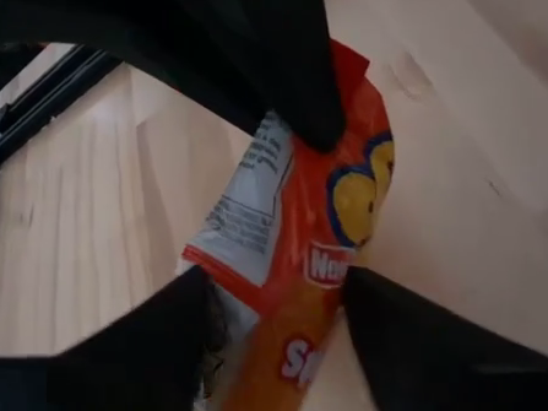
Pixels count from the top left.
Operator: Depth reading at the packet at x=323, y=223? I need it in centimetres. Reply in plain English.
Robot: I'd say 9.5 cm.
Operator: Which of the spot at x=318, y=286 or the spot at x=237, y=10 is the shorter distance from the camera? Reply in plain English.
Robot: The nearer one is the spot at x=237, y=10.
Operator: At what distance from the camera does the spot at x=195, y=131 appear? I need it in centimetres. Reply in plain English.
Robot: Roughly 34.0 cm.
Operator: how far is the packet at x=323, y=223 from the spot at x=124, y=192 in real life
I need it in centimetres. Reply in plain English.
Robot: Somewhere around 30.1 cm.
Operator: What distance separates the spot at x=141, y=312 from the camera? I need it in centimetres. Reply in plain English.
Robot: It's roughly 7.2 cm from the lens.
